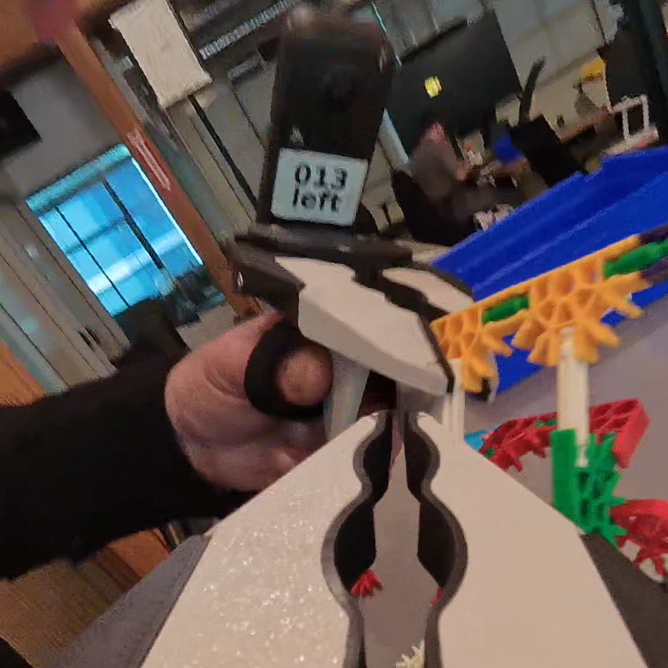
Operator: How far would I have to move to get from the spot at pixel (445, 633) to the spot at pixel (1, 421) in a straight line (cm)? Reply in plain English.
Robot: The direct distance between the spot at pixel (445, 633) and the spot at pixel (1, 421) works out to 36.6 centimeters.
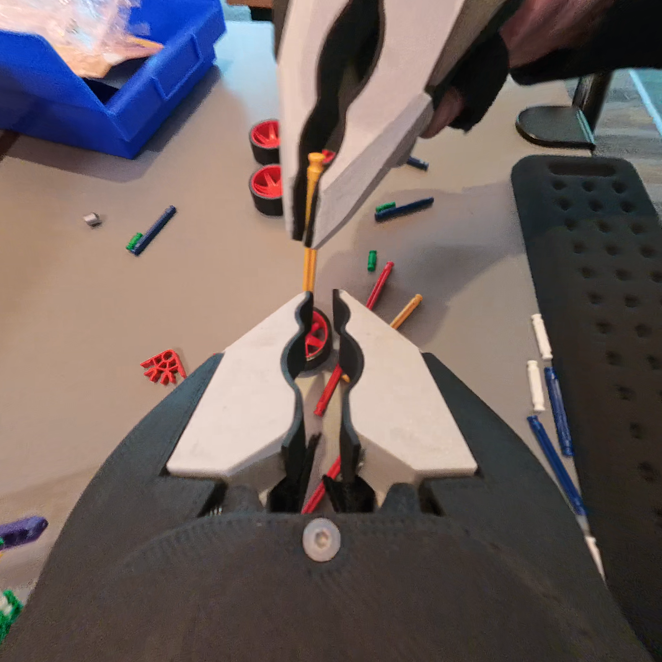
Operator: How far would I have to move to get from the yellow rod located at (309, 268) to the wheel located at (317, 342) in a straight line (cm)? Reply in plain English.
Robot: The direct distance between the yellow rod located at (309, 268) and the wheel located at (317, 342) works out to 7.4 centimeters.
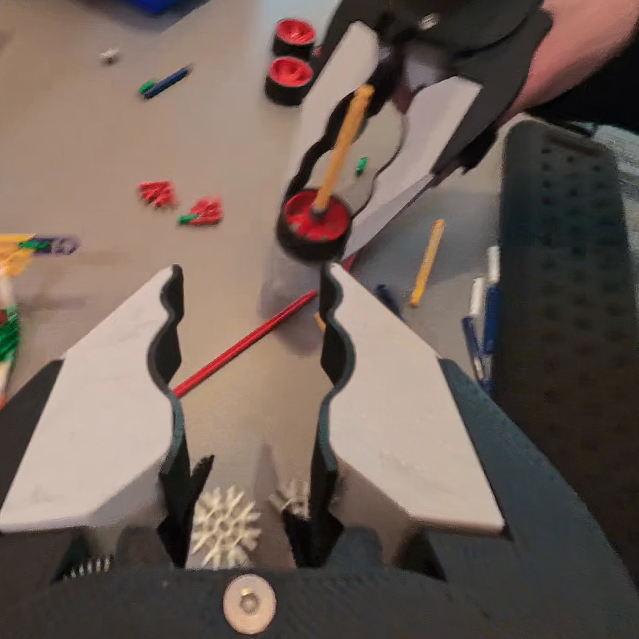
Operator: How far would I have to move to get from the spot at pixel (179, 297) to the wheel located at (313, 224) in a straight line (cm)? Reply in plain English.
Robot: The direct distance between the spot at pixel (179, 297) and the wheel located at (313, 224) works out to 13.4 centimeters.
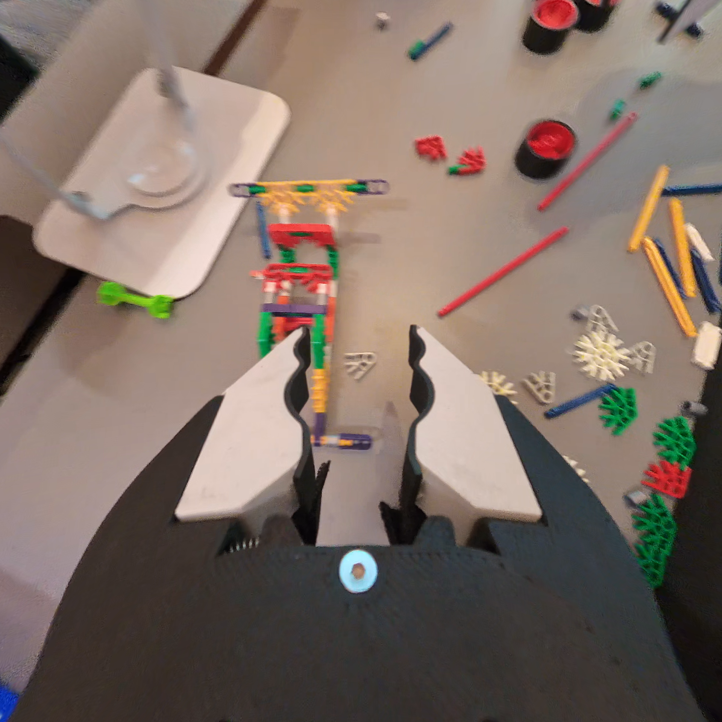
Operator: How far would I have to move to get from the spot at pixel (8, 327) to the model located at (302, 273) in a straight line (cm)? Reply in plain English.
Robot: The direct distance between the spot at pixel (8, 327) and the model located at (302, 273) works out to 26.6 centimeters.
